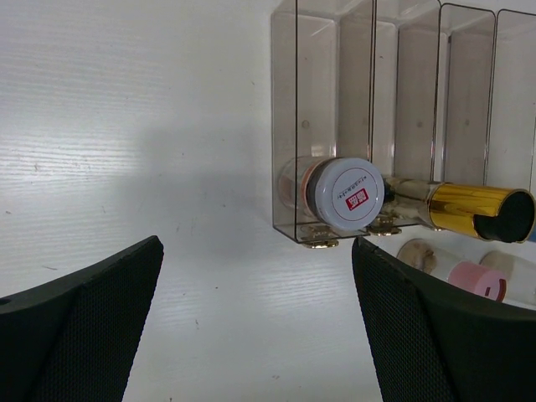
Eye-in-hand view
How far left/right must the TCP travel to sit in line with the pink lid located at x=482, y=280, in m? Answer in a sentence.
Laterally, the pink lid located at x=482, y=280 lies away from the gripper tips by 0.221 meters right.
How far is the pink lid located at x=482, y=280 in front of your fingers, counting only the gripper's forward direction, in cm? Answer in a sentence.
The gripper's remaining advance to be level with the pink lid located at x=482, y=280 is 6.8 centimeters.
